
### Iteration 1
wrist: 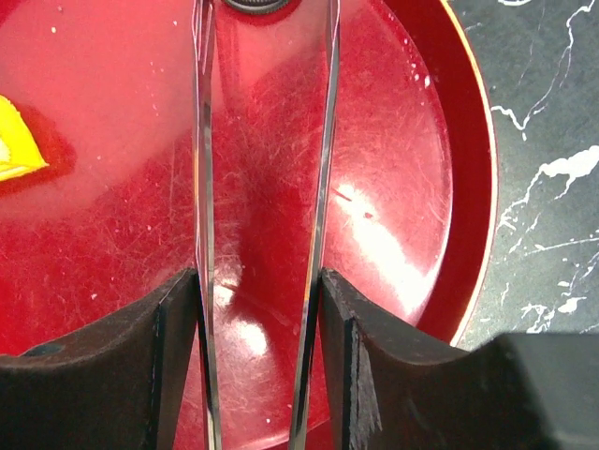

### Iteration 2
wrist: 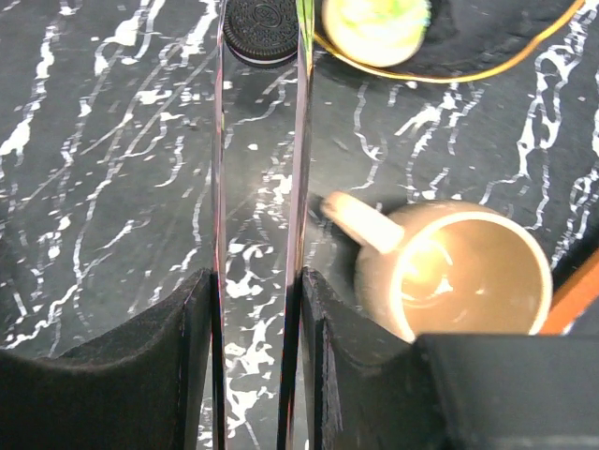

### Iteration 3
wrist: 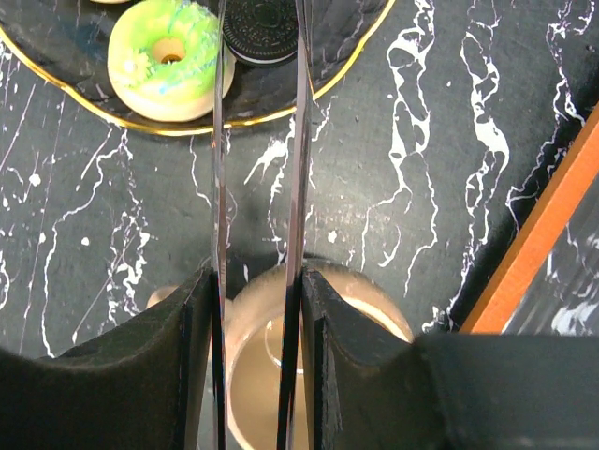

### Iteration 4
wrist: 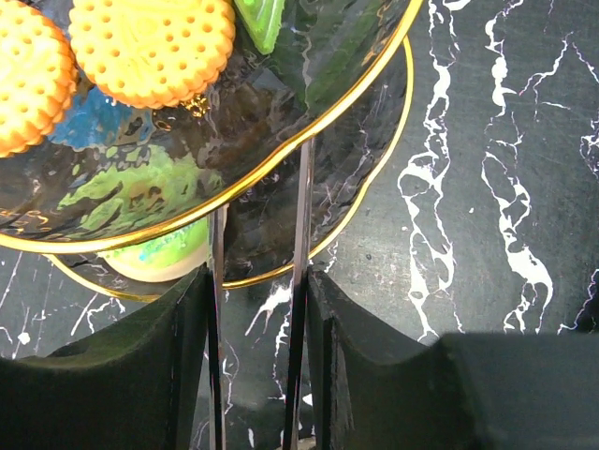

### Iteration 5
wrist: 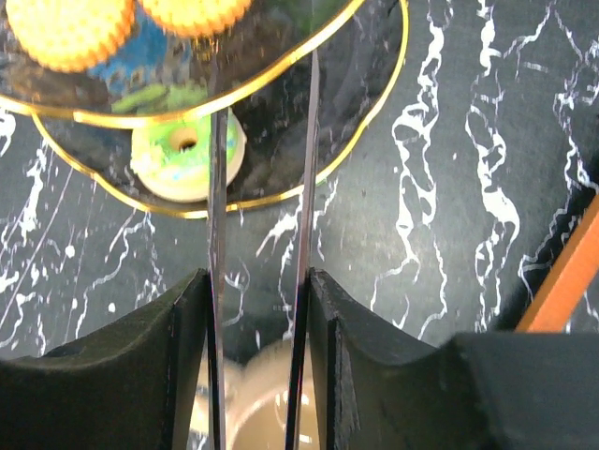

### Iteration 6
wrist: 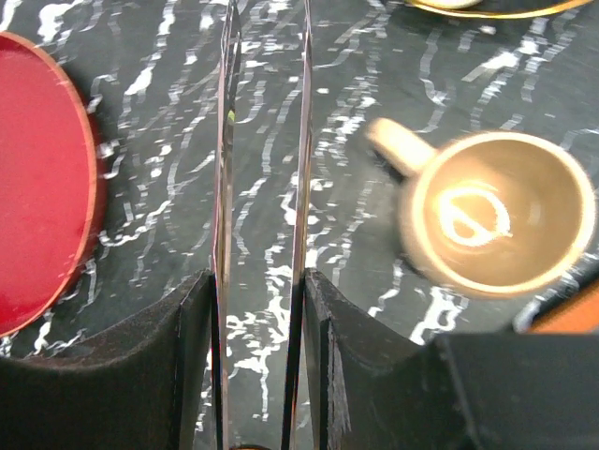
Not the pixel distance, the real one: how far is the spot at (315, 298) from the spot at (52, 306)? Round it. 37 centimeters
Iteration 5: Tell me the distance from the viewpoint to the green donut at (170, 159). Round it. 23 centimeters
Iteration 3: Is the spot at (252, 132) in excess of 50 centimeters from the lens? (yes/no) No
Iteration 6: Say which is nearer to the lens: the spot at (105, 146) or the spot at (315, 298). The spot at (315, 298)
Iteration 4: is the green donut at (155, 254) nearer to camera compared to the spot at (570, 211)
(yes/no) Yes
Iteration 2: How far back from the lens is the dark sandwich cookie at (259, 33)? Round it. 16 centimeters
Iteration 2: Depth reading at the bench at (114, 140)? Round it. 28 centimeters
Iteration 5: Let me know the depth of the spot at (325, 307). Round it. 10 centimeters
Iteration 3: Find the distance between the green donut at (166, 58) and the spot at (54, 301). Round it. 16 centimeters
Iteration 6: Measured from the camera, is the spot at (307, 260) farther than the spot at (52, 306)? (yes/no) No
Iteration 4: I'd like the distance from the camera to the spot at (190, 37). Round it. 11 centimeters
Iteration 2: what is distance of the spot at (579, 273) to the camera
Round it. 30 centimeters
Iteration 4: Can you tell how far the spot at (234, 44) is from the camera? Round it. 11 centimeters
